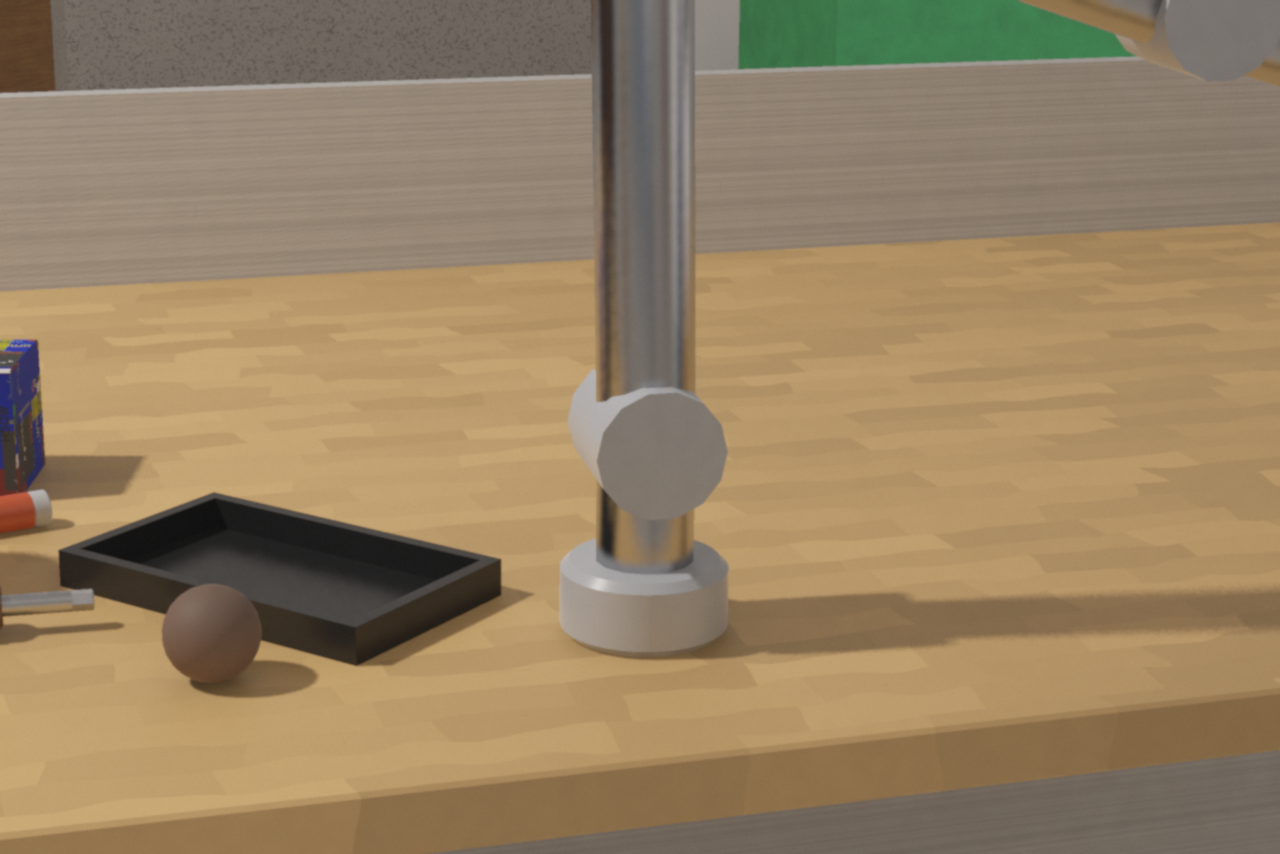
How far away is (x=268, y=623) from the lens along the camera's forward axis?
1116mm

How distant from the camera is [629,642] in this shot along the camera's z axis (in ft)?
3.612

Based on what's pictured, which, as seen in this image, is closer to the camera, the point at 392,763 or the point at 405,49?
the point at 392,763

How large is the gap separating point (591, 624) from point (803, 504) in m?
0.245

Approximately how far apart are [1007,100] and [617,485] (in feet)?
3.177

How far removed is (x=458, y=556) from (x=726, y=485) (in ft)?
0.718

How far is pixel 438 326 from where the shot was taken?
168.7 centimetres

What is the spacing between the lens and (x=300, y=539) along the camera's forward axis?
1235 mm

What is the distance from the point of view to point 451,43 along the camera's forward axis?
2.765 m

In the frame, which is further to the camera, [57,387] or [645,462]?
[57,387]

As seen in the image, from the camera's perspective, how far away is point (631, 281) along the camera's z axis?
107.1cm

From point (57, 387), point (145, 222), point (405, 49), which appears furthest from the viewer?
point (405, 49)

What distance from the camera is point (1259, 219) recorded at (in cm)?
205.3

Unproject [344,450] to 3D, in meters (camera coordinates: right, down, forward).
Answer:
(-0.169, 0.013, 1.406)

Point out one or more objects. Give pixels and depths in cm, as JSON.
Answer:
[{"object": "ball", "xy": [211, 633], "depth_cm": 104.9}]

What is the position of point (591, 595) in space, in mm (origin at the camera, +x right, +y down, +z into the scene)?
(-22, 75, 1103)

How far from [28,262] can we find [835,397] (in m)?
0.621

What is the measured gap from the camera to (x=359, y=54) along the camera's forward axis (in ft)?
8.984
